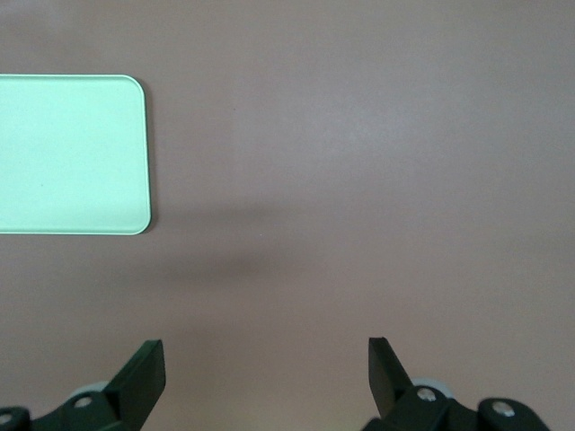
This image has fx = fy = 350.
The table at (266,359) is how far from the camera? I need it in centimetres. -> Its depth is about 64.4 cm.
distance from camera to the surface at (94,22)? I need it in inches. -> About 22.0 in.
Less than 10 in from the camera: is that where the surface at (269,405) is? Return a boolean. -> false
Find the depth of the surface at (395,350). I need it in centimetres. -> Depth: 63.5 cm.
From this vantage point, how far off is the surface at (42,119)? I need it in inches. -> 22.9 in or so.
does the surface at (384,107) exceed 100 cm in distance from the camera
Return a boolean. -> false
